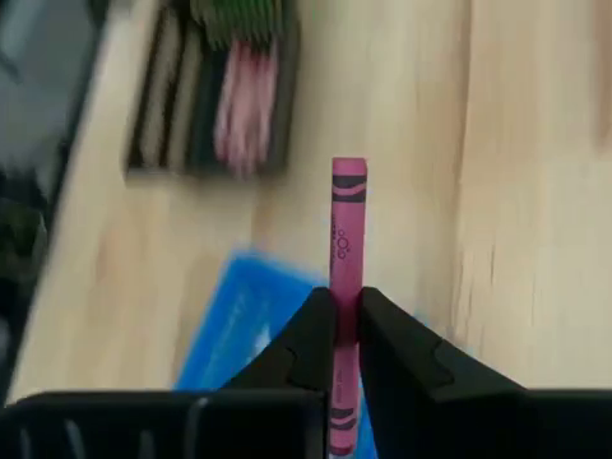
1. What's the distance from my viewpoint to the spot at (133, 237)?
33.2 cm
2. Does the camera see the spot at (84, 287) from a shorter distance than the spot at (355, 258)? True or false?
false
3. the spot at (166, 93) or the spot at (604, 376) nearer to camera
the spot at (604, 376)
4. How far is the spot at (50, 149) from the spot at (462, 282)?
36.9 cm
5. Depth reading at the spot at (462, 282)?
24.1 cm
